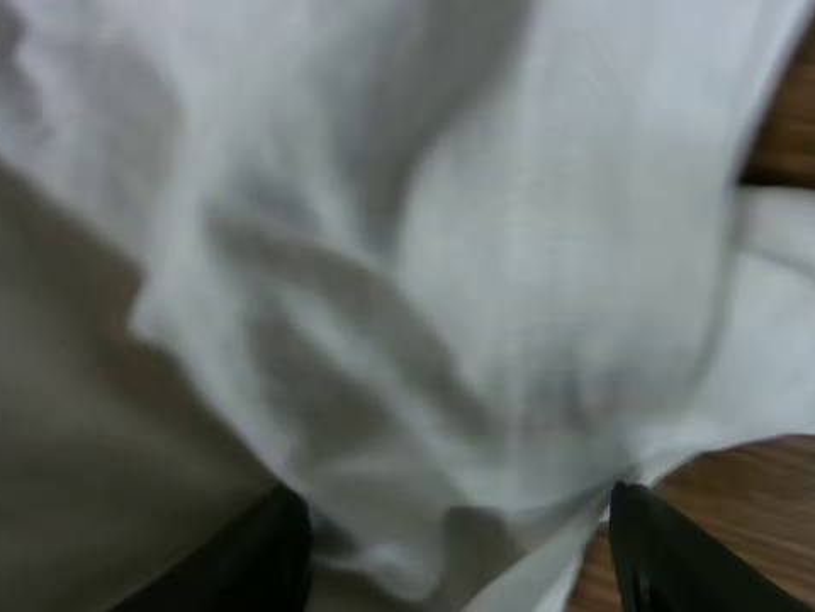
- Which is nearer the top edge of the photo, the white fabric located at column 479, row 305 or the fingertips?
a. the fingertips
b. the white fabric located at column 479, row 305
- b
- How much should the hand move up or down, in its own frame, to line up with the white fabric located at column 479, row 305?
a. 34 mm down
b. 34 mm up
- b
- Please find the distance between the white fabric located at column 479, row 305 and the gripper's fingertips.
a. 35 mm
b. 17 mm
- a
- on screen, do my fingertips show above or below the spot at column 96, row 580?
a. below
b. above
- b
